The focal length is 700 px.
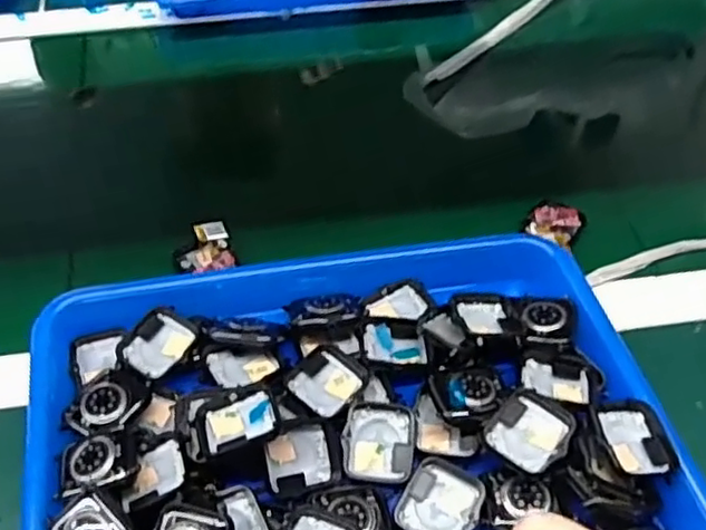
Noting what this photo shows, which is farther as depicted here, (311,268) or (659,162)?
(659,162)

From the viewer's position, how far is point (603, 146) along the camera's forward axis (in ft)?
3.32

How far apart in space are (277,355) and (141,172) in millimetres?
795

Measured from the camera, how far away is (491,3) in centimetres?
77.0

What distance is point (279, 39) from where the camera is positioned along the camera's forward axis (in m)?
0.75

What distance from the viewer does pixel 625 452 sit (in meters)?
0.35

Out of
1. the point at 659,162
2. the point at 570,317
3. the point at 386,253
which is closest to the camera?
the point at 570,317

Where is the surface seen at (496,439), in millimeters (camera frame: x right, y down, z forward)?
(73, 91, 357)

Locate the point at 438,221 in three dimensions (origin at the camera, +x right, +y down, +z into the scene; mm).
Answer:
(131, -61, 1144)

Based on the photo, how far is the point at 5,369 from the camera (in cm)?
42.0

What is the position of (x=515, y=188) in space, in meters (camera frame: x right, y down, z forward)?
(0.236, -0.106, 1.081)

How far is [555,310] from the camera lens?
416mm

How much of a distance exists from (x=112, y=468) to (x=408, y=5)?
1.902 ft

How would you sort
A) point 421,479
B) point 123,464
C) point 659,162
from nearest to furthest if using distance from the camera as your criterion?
point 123,464 < point 421,479 < point 659,162

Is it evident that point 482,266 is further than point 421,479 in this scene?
Yes

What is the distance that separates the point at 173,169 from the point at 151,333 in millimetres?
757

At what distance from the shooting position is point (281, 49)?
761 millimetres

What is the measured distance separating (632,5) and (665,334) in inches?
23.36

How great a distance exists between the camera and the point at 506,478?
0.35m

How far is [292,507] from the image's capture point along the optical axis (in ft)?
1.10

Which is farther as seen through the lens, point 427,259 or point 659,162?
point 659,162

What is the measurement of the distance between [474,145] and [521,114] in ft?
0.47

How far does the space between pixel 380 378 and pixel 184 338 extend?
0.12 meters
